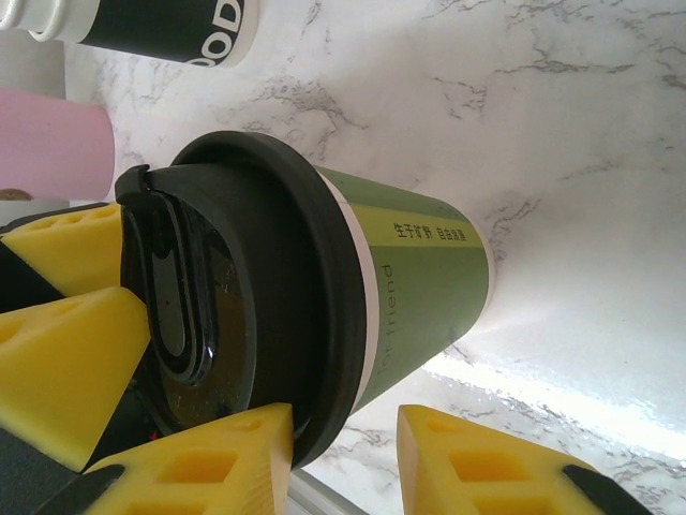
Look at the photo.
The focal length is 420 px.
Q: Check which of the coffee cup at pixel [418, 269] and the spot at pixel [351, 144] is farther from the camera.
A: the spot at pixel [351, 144]
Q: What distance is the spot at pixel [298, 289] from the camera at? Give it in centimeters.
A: 9 cm
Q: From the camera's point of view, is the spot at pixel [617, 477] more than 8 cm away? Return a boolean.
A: true
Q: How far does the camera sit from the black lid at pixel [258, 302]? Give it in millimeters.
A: 83 mm
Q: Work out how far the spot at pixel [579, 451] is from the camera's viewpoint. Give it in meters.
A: 0.16 m
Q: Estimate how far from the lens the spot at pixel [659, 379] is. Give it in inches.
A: 5 in
